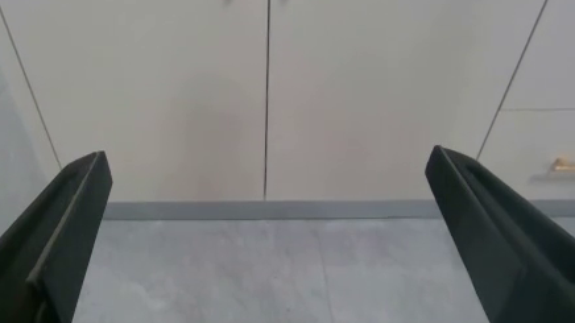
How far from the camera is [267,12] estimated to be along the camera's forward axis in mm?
664

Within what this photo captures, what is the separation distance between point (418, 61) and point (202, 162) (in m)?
0.43

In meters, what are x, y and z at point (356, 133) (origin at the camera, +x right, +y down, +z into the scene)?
(0.130, -0.052, 0.836)

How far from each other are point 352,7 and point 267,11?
131 mm

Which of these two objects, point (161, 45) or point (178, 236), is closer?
point (161, 45)

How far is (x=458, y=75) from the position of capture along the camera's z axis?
2.529ft

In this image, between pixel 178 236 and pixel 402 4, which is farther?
pixel 178 236

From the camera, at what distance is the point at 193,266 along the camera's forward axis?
0.91 meters

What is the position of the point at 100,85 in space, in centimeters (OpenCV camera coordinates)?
(-32.2, -13.3, 71.0)

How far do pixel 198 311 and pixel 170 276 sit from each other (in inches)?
4.22

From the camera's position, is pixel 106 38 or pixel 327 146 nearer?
pixel 106 38

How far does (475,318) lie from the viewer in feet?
2.84

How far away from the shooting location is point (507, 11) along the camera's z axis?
703mm

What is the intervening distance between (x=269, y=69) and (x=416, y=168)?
382 mm

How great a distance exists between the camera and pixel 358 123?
0.82 meters

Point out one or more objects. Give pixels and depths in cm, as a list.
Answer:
- double cabinet doors (267, 59): 71.7 cm

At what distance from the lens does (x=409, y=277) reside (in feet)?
3.05

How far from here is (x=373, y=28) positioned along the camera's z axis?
698 millimetres
